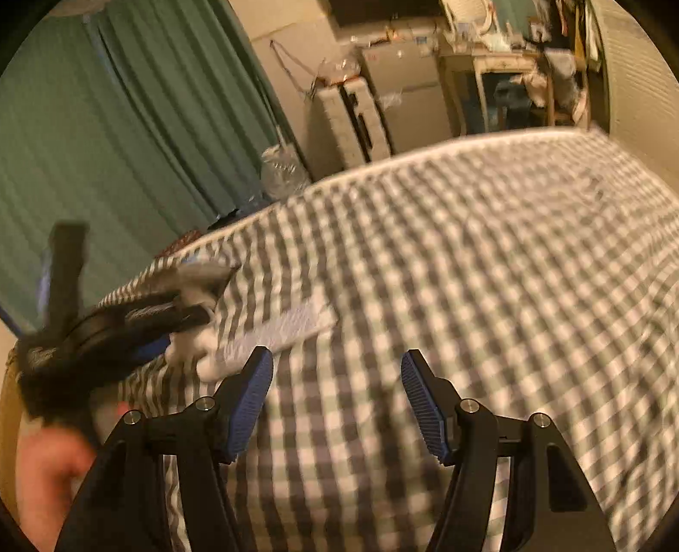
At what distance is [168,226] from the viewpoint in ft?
4.731

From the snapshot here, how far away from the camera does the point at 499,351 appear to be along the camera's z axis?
113 millimetres

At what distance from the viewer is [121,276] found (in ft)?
2.986

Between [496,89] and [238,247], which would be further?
[496,89]

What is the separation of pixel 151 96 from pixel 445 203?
81.07 inches

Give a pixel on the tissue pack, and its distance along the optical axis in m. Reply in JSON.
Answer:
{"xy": [286, 331], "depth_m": 0.164}

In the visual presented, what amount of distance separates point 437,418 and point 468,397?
47mm

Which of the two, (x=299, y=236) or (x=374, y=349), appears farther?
(x=299, y=236)

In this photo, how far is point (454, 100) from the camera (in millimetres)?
1360

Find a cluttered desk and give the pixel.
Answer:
(504, 65)

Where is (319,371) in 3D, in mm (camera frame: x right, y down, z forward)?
(-11, 53, 141)

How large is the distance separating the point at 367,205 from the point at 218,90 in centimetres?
178.7

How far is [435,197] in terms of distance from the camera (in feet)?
0.633

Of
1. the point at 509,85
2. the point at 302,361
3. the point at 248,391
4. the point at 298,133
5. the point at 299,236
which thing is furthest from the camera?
the point at 298,133

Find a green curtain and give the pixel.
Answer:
[123, 124]

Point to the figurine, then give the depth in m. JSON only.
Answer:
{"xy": [188, 346], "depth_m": 0.179}

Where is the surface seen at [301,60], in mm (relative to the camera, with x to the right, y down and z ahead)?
(-233, -1339, 1233)

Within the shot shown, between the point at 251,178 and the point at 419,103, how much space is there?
125.1 cm

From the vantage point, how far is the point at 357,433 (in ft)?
0.370

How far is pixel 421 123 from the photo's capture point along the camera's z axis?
1.256 metres

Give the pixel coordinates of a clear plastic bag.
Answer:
(282,167)

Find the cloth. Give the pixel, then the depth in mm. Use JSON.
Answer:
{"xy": [467, 275], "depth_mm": 148}

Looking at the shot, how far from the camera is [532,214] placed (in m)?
0.155
